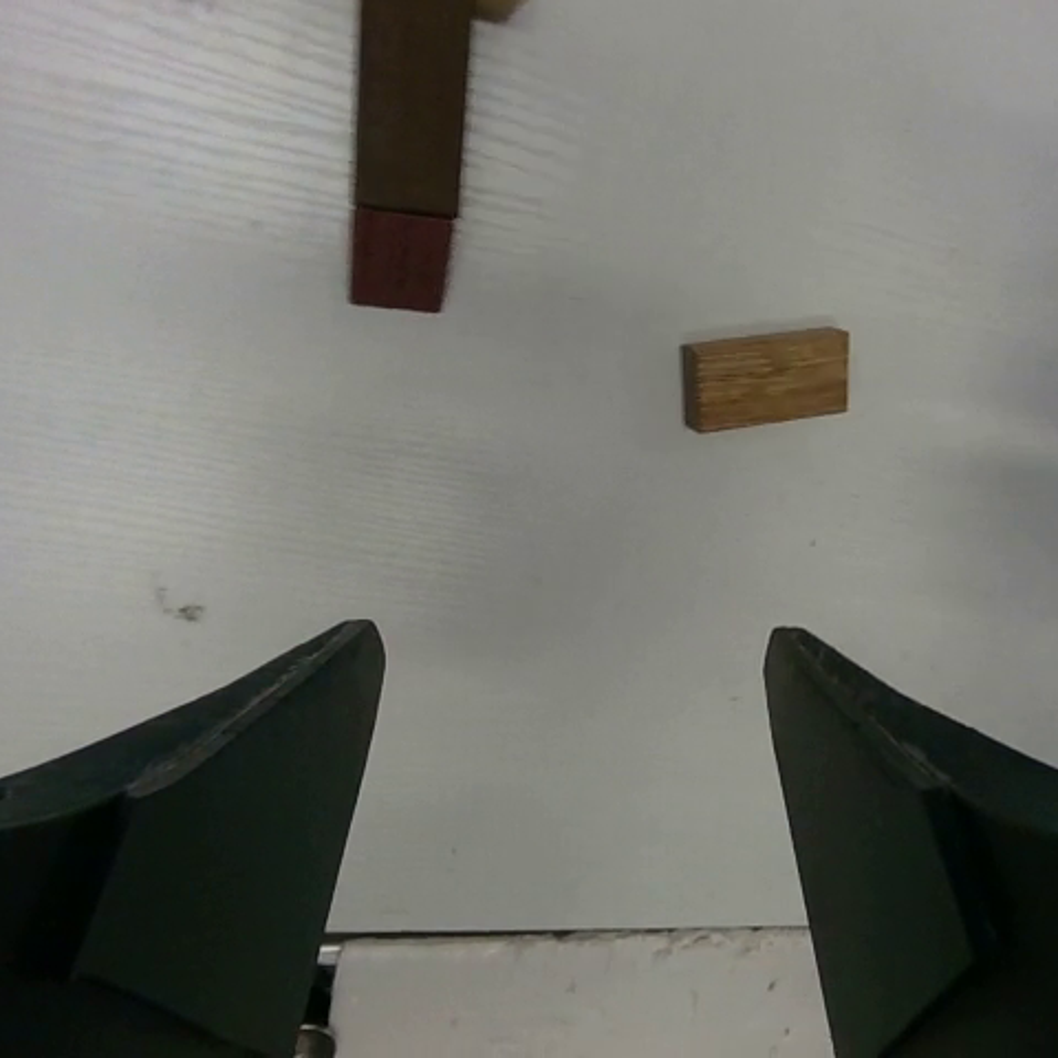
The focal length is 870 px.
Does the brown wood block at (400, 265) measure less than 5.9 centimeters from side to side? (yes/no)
Yes
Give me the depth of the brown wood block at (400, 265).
0.26 meters
